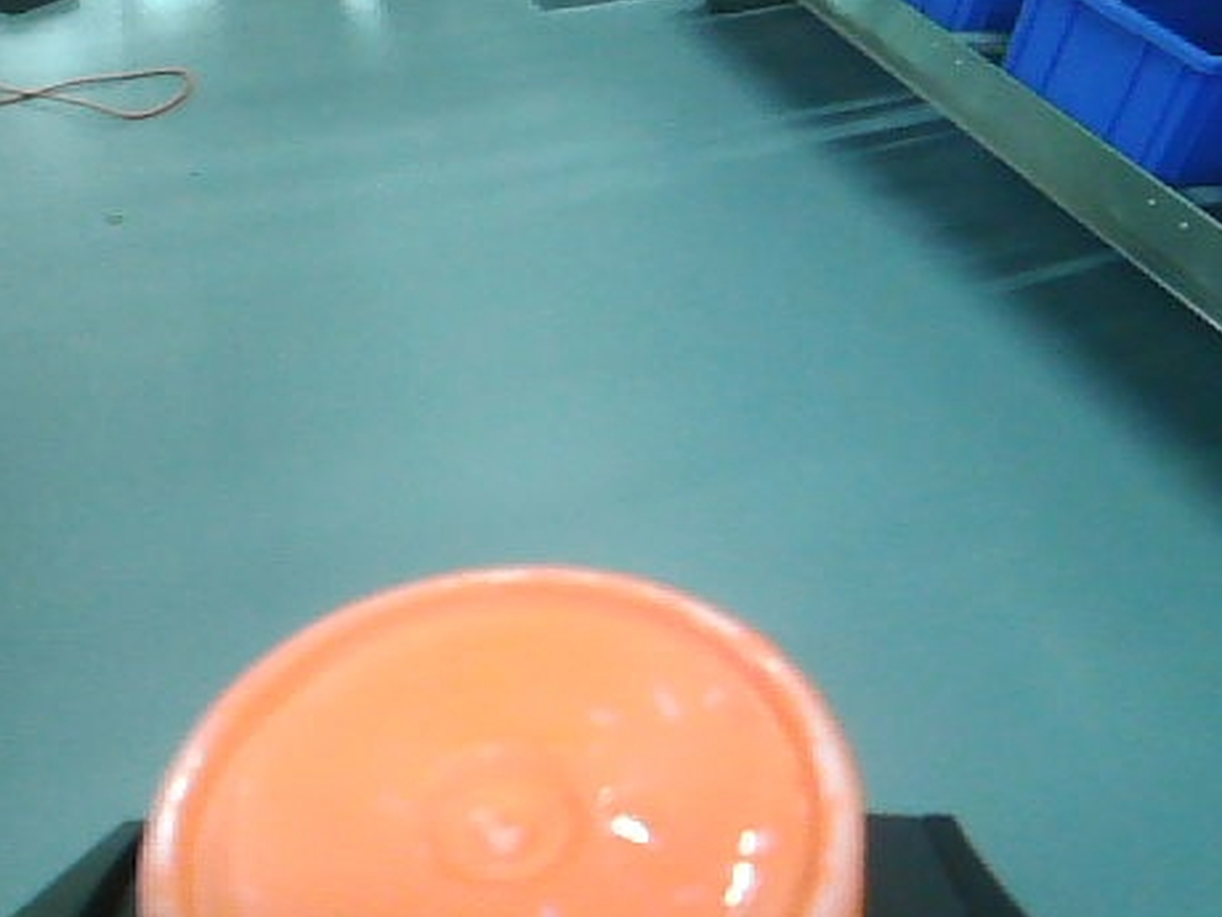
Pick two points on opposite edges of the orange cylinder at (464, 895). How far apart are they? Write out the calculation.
Physical size ≈ 5.2 cm
Endpoints: (139, 895), (864, 895)
Size in the image = 864 - 139 = 725 px
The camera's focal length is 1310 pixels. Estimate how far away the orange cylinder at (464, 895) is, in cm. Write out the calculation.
Depth = focal length · physical size / size in the image = 1310 · 5.2 / 725 = 9.4 cm
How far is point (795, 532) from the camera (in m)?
1.681
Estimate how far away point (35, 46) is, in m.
2.585
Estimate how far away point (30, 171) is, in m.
2.258
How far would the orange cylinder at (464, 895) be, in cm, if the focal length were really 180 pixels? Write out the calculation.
Depth = focal length · physical size / size in the image = 180 · 5.2 / 725 = 1.3 cm
